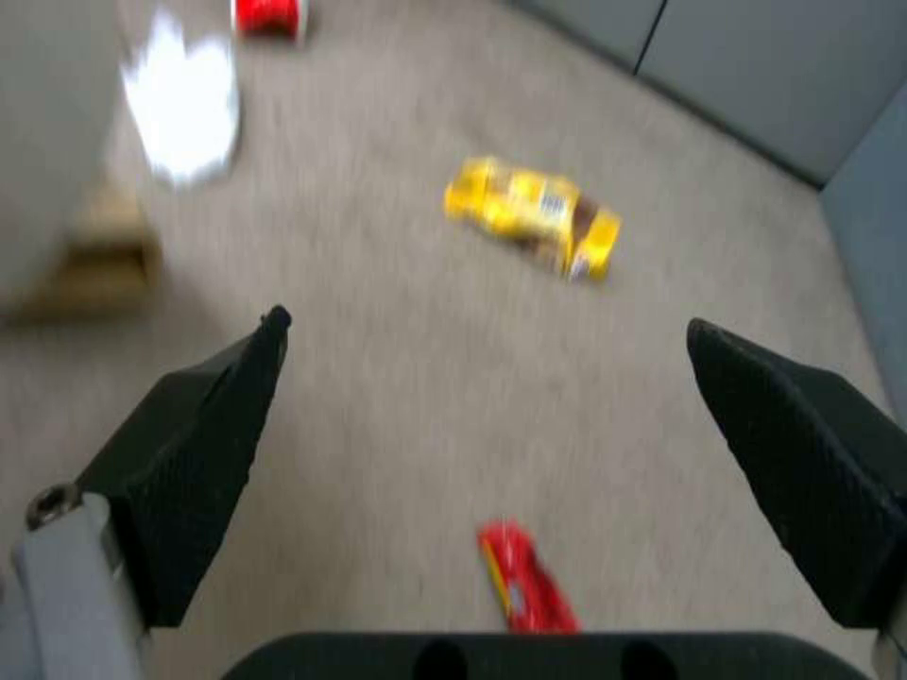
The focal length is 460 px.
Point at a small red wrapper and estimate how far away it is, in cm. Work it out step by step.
Location: (523, 589)
Edge pixels: (499, 595), (546, 570)
Size in the image = √((546 − 499)² + (595 − 570)²) = 53 px
Real size ≈ 3.2 cm
Distance from the camera = focal length × real size ÷ size in the image = 460 × 3.2 ÷ 53 = 27.8 cm
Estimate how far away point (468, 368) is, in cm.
35.1
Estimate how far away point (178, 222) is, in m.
0.345
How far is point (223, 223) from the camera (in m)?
0.358
